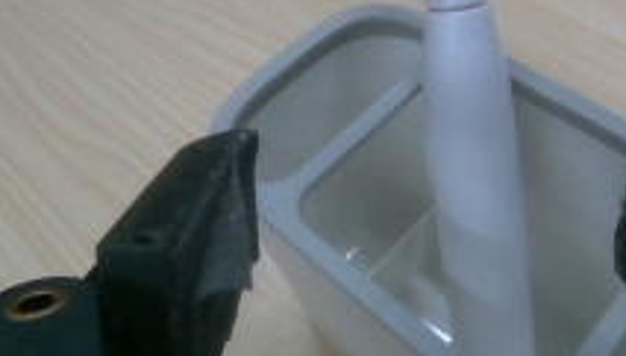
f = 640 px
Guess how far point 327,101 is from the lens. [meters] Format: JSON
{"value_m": 0.201}
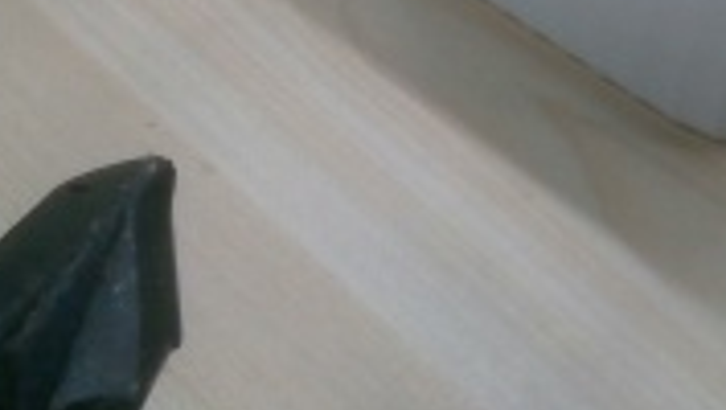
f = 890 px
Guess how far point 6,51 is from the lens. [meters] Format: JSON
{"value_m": 0.249}
